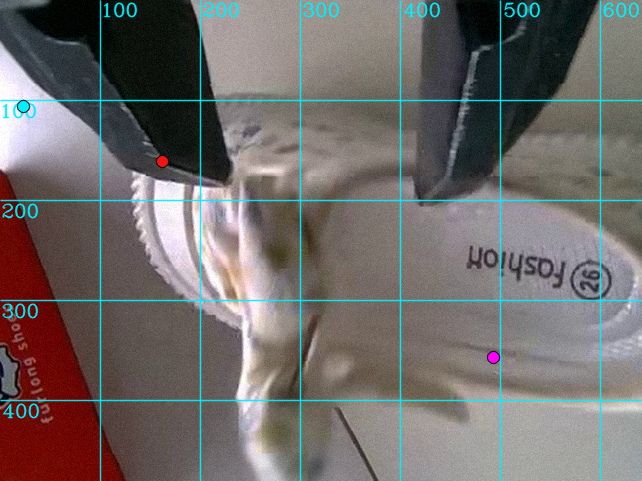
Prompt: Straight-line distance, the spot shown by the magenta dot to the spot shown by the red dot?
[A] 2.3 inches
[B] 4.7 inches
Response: [B] 4.7 inches

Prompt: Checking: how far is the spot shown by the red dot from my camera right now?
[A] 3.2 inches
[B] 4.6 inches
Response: [A] 3.2 inches

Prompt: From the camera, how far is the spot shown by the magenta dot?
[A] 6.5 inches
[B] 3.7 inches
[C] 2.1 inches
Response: [A] 6.5 inches

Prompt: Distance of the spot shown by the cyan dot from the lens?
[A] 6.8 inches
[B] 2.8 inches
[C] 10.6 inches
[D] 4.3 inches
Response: [C] 10.6 inches

